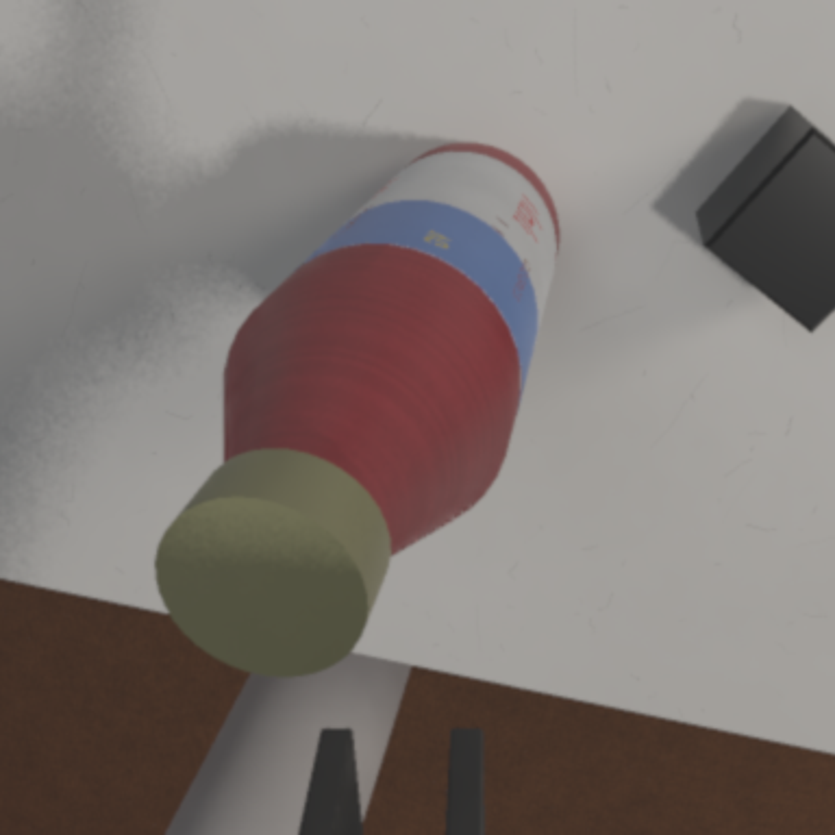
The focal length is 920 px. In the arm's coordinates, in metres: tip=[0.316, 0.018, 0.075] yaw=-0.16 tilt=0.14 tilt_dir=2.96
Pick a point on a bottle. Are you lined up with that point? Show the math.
Bottle: at (364, 409)
Going straight down, the gripper lands at: (495, 468)
Error right in the image ≈ -0.017 m
Error up in the image ≈ 0.023 m
Image right, in the arm's axes = (cos(yaw), sin(yaw)) = (cos(-0.16), sin(-0.16)) = (0.987, -0.159)
Image up, in the arm's axes = (-sin(yaw), cos(yaw)) = (0.159, 0.987)
Move = error right × image right + error up × image up = -0.017 × (0.987, -0.159) + 0.023 × (0.159, 0.987) = (-0.013, 0.025) m
Target = tip + move = (0.316, 0.018) + (-0.013, 0.025) = (0.303, 0.043) m
Distance to move = √((-0.013)² + 0.025²) = 0.028 m
Lined up (within 0.02 m)? 0.028 ≥ 0.02, so no
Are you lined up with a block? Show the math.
Block: at (803, 220)
Going straight down, the gripper lands at: (495, 468)
Error right in the image ≈ 0.066 m
Error up in the image ≈ 0.025 m
Image right, in the arm's axes = (cos(yaw), sin(yaw)) = (cos(-0.16), sin(-0.16)) = (0.987, -0.159)
Image up, in the arm's axes = (-sin(yaw), cos(yaw)) = (0.159, 0.987)
Move = error right × image right + error up × image up = 0.066 × (0.987, -0.159) + 0.025 × (0.159, 0.987) = (0.069, 0.014) m
Target = tip + move = (0.316, 0.018) + (0.069, 0.014) = (0.385, 0.032) m
Distance to move = √(0.069² + 0.014²) = 0.070 m
Lined up (within 0.02 m)? 0.070 ≥ 0.02, so no
